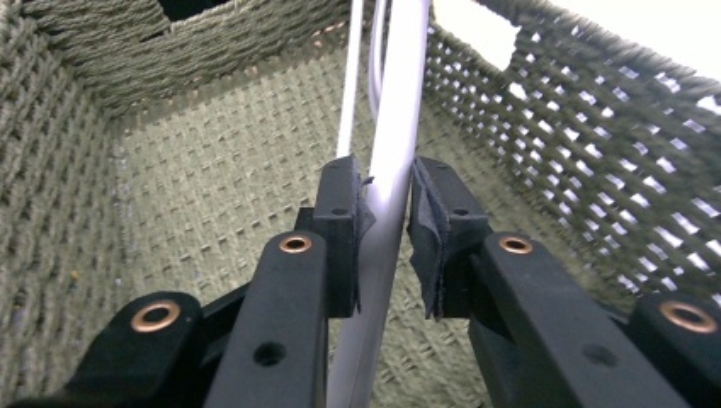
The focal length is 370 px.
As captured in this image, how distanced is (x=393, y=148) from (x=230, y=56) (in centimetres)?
30.0

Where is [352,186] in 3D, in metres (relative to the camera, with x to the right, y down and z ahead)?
(-0.002, -0.005, 0.097)

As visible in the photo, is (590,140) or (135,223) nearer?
(590,140)

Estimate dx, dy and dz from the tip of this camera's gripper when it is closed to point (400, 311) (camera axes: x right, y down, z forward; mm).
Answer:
(13, 59, 97)

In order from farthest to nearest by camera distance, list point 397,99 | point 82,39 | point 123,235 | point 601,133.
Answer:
1. point 82,39
2. point 123,235
3. point 601,133
4. point 397,99

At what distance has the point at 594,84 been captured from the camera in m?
0.153

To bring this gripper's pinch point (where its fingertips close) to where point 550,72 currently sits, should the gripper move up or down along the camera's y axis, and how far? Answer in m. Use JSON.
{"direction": "up", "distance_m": 0.064}

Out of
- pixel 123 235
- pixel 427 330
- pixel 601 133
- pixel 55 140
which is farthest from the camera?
pixel 123 235

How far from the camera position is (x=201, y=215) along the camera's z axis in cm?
26.4

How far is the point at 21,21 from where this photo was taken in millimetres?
260

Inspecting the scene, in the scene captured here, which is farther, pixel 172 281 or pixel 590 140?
pixel 172 281

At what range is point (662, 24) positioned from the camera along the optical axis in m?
0.338

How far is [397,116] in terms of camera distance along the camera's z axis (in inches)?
4.31

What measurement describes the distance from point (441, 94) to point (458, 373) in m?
0.194

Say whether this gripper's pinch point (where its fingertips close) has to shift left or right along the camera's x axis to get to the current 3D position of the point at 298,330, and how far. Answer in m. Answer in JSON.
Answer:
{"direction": "left", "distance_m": 0.019}

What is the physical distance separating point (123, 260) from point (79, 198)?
49mm

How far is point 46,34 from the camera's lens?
281 mm

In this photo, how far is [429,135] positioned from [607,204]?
133mm

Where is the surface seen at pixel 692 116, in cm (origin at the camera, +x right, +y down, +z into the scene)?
(11.3, -3.0, 12.4)

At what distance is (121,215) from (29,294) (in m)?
0.120

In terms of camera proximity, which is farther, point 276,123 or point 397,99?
point 276,123

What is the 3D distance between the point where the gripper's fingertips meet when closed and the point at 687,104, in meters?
0.108

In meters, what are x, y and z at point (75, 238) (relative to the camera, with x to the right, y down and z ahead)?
(-0.162, 0.020, 0.209)

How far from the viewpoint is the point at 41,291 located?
0.168 metres

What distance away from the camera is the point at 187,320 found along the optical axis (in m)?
0.059

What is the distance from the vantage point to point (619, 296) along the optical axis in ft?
0.640

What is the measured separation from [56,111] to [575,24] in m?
0.312
